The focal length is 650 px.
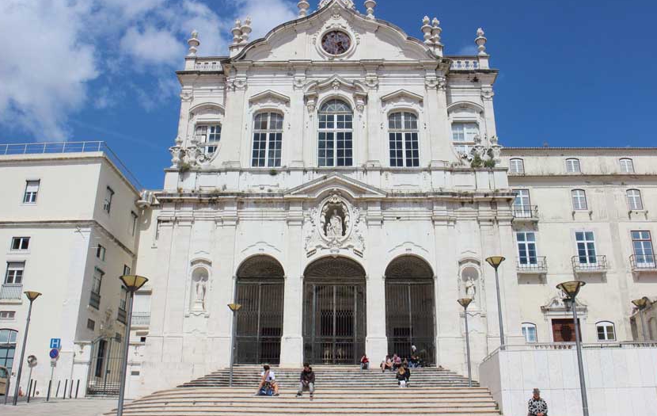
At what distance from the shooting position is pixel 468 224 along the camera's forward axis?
86.4ft

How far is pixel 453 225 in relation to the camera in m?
26.3

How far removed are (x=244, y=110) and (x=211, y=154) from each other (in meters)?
2.47

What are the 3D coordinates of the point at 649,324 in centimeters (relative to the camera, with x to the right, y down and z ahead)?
(1426, 517, 2875)

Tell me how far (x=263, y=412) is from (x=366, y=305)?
845cm

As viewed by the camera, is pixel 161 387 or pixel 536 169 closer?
pixel 161 387

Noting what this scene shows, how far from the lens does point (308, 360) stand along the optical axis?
24964 millimetres

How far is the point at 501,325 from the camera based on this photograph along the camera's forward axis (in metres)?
19.7

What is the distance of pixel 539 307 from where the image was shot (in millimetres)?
31488

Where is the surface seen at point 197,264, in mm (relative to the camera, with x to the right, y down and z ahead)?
(-5339, 2287, 26302)

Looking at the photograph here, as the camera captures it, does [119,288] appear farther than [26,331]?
Yes

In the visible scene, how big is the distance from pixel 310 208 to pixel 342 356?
6.03 metres

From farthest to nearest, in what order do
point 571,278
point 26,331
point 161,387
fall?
1. point 571,278
2. point 161,387
3. point 26,331

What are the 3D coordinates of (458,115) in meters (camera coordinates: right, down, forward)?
(5.92, -4.22, 29.31)

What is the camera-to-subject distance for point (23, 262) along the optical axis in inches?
1170

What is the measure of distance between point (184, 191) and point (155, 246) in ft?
34.2

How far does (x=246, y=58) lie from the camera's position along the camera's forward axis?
29.4 meters

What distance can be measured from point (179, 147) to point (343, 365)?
11.7 metres

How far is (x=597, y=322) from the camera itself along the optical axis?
1224 inches

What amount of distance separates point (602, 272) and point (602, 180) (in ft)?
16.5

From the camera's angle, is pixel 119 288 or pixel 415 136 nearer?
pixel 415 136

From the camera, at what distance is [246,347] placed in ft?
83.2

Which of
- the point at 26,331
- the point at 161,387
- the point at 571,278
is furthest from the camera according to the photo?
the point at 571,278
